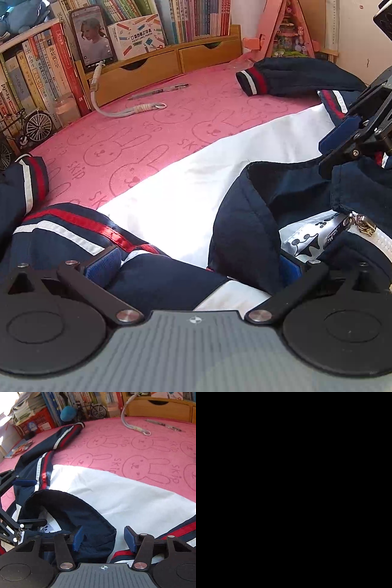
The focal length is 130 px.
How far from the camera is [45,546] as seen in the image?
0.267 feet

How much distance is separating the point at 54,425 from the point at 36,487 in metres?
0.466

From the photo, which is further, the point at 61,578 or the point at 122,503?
the point at 122,503

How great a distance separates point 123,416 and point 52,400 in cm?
35.3

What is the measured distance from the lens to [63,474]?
0.933 feet

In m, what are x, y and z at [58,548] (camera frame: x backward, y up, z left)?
(-0.072, -0.036, 0.026)

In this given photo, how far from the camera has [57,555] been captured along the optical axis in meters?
0.064

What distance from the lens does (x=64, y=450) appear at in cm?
39.1

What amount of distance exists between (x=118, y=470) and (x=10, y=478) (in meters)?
0.241

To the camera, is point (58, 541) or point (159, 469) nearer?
point (58, 541)

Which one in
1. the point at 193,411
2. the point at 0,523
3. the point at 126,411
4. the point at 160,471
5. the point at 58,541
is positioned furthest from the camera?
the point at 126,411

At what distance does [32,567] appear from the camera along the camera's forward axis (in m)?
0.048

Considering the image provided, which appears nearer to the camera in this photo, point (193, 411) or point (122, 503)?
point (122, 503)

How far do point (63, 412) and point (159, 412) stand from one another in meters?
0.400

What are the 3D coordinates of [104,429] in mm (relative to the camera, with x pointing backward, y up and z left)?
(-411, 213, -21)

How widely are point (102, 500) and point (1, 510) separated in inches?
7.31

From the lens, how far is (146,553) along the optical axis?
0.208 ft

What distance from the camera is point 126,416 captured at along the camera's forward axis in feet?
1.413

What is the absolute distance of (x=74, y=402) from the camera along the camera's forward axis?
0.473 m

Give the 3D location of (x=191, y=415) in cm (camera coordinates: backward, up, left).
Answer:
(-29.0, 27.0, -31.9)

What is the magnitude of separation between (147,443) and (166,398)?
21.6 cm

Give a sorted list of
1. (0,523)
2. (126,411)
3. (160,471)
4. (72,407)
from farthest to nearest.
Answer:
(72,407), (126,411), (160,471), (0,523)

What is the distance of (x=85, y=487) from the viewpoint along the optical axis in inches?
9.52
